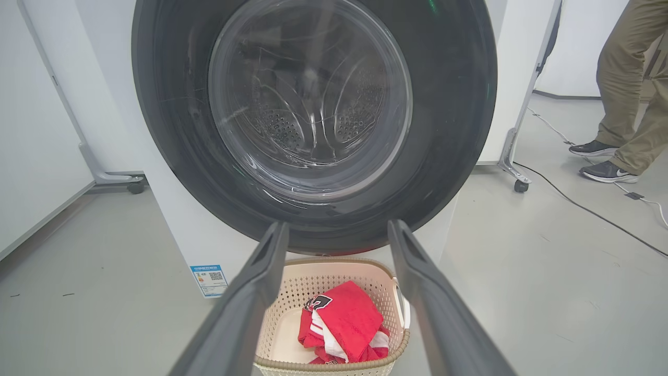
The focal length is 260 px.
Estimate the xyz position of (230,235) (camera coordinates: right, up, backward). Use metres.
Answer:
(-0.218, -0.075, -0.541)

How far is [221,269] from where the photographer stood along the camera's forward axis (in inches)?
23.06

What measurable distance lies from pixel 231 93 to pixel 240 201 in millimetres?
182

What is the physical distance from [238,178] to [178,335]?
0.34 metres

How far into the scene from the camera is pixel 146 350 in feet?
1.53

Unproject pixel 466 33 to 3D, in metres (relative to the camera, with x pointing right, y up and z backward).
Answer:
(0.146, 0.185, -0.274)

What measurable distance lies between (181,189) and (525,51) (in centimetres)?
126.5

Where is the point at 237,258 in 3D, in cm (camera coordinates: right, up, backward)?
(-21.6, -12.9, -56.9)

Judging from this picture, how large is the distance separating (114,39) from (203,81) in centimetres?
11.9

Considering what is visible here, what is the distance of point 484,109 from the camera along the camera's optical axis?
305 millimetres

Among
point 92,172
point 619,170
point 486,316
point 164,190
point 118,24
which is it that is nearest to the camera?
point 118,24

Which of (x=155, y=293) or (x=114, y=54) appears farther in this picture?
(x=155, y=293)

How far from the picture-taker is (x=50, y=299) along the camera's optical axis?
1.641ft

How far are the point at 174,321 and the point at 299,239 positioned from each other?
0.33 metres

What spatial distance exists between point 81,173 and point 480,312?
137.3 cm

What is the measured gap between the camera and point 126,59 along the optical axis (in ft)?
1.13

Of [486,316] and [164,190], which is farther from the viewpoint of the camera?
[486,316]

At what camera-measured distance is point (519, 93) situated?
1040mm

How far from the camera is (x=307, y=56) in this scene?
1.322 feet

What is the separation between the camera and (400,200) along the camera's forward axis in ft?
1.32

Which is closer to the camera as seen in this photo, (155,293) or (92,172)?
(155,293)

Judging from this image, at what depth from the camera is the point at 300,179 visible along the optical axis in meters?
0.48

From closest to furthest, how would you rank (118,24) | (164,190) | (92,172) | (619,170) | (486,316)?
(118,24) → (164,190) → (486,316) → (92,172) → (619,170)
